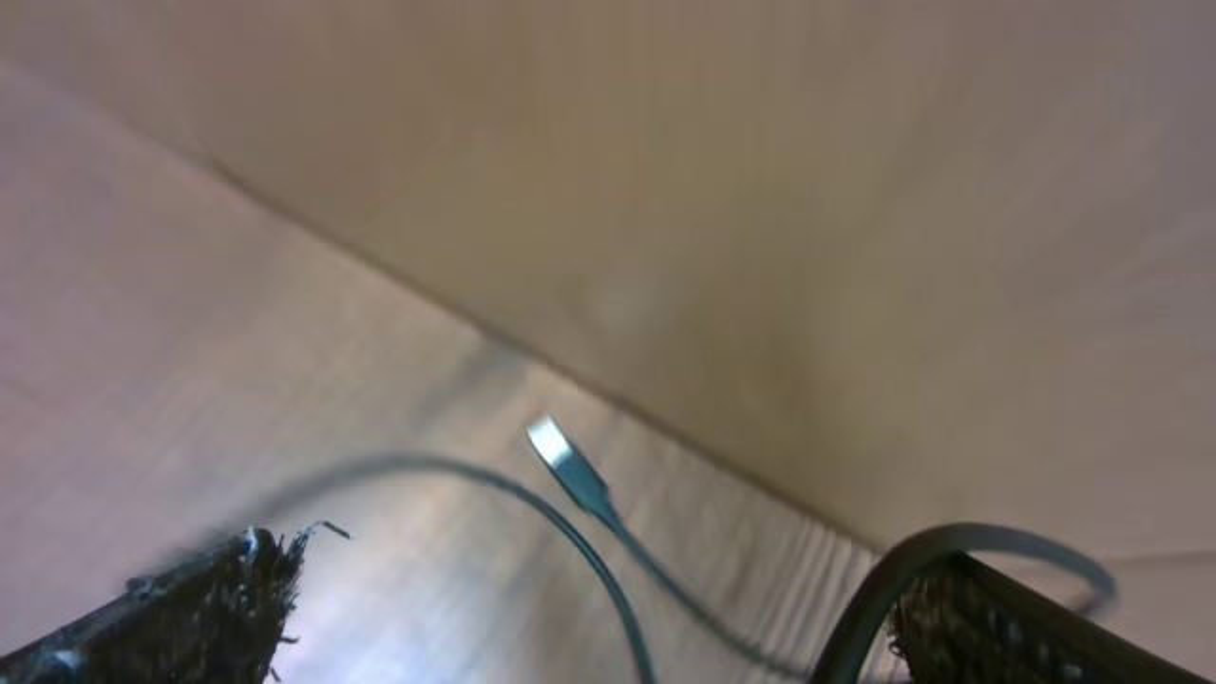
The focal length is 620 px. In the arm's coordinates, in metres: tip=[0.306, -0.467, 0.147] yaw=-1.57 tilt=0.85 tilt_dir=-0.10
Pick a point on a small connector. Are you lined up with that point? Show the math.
Small connector: pixel (572, 468)
Spot straight below the gripper: (555, 593)
Gap right in the image ≈ 0.005 m
Gap up in the image ≈ 0.048 m
Image right, in the arm's axes = (cos(yaw), sin(yaw)) = (cos(-1.57), sin(-1.57)) = (0.001, -1.000)
Image up, in the arm's axes = (-sin(yaw), cos(yaw)) = (1.000, 0.001)
Move = gap right × image right + gap up × image up = 0.005 × (0.001, -1.000) + 0.048 × (1.000, 0.001) = (0.048, -0.005) m
Goal = tip + move = (0.306, -0.467) + (0.048, -0.005) = (0.354, -0.472) m
Distance to move = √(0.048² + (-0.005)²) = 0.048 m
Lined up (within 0.02 m)? 0.048 ≥ 0.02, so no
